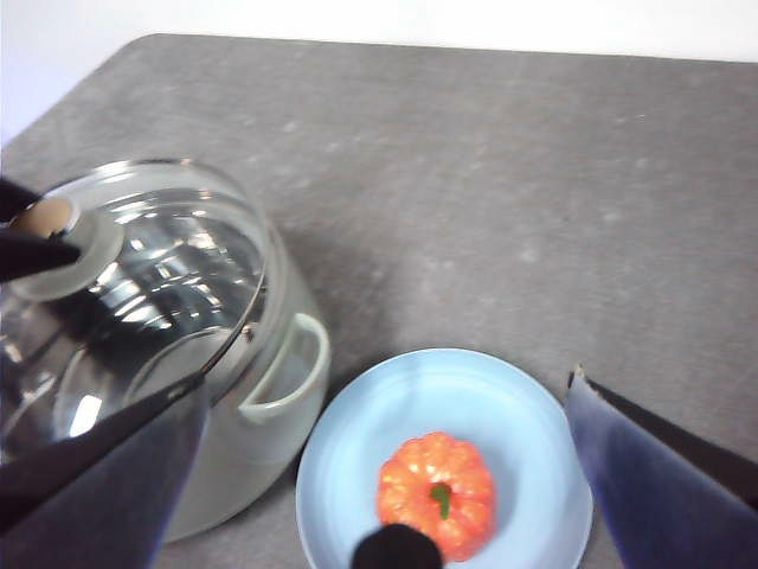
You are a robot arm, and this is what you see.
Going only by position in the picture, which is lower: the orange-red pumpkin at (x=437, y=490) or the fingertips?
The orange-red pumpkin at (x=437, y=490).
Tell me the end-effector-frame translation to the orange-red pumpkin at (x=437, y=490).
Right 3.0 cm, down 16.3 cm and forward 14.3 cm.
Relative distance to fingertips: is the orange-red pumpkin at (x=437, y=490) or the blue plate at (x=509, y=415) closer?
The orange-red pumpkin.
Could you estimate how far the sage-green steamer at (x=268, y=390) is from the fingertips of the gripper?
Approx. 21.0 cm.
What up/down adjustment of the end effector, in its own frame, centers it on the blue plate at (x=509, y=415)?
Down 16.7 cm.
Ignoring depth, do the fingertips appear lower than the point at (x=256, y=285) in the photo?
Yes.
